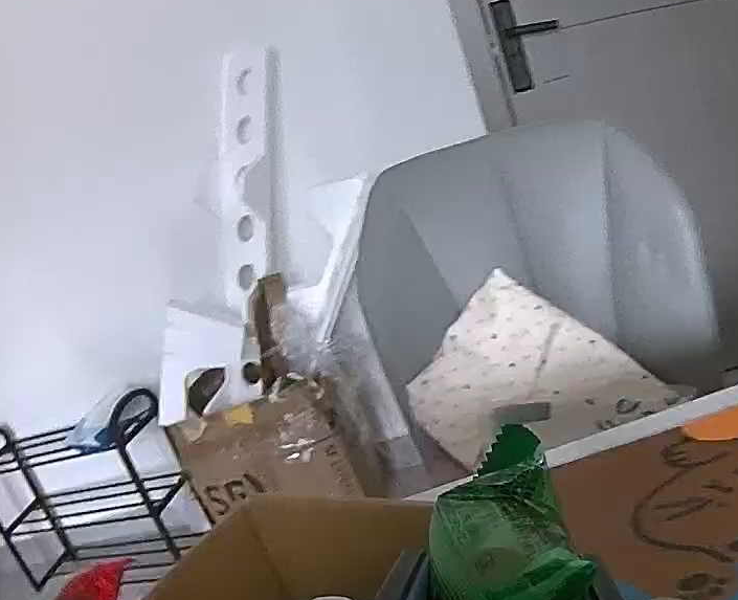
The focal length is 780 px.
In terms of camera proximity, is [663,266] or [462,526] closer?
[462,526]

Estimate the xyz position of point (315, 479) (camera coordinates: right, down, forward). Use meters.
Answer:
(-0.128, 0.406, 1.772)

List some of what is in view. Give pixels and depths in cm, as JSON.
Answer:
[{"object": "crumpled green snack bag", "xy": [500, 572], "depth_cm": 12.5}]

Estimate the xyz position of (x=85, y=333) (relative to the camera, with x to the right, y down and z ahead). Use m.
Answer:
(-0.782, 0.076, 2.055)

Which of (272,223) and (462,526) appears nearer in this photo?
(462,526)

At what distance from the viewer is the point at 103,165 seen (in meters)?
1.931

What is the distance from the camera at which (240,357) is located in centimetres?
177.9

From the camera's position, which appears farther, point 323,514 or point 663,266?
point 663,266

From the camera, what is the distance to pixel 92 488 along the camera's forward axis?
2.145m

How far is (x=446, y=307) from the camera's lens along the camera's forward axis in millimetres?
1070

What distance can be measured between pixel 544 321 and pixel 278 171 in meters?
1.044

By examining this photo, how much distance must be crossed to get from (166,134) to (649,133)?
1.192 meters

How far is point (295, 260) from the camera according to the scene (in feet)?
6.253

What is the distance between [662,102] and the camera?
1798mm

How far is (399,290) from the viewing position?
1054 millimetres

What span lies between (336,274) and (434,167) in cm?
72.5

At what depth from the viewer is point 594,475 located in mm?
480

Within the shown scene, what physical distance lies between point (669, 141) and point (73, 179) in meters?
1.517
